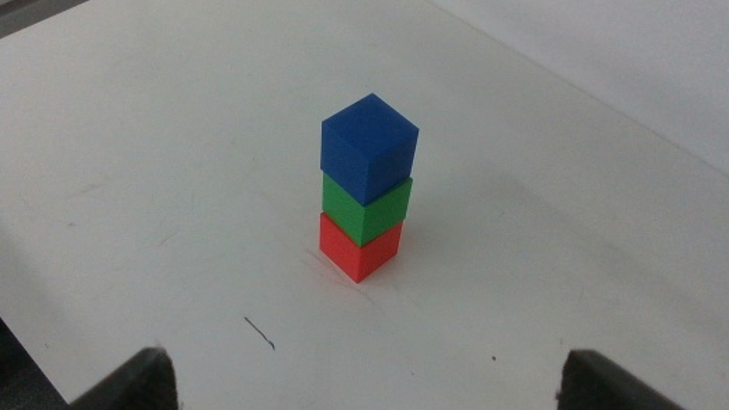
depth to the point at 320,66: 70.7 centimetres.
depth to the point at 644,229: 61.3 centimetres.
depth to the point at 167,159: 61.4 centimetres.
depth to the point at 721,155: 66.6 centimetres.
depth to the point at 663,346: 53.8 centimetres.
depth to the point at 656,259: 59.3 centimetres.
